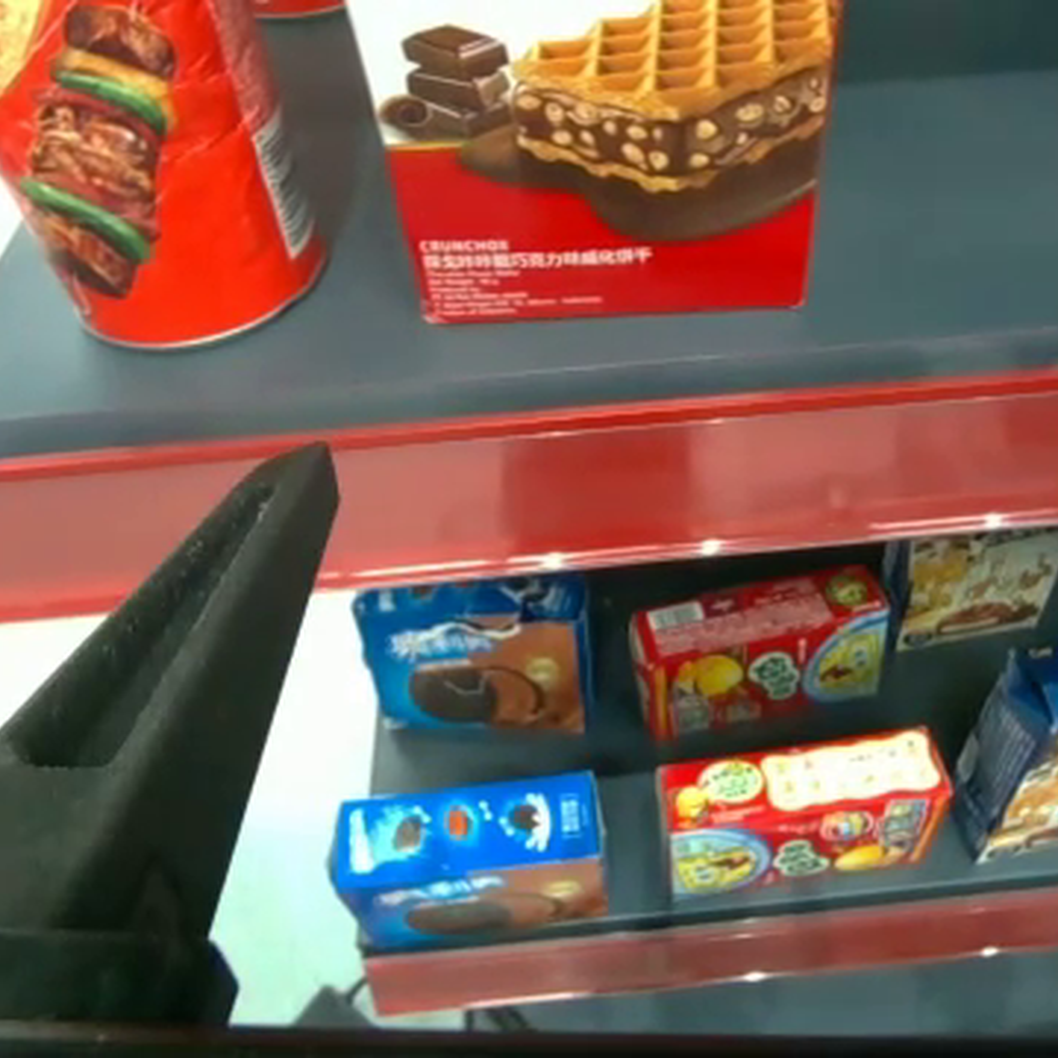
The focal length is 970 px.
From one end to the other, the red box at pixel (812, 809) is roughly 14.3 centimeters.
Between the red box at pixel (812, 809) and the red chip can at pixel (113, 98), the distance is 41.2 centimeters.
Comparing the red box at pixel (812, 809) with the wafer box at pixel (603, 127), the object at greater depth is the red box.
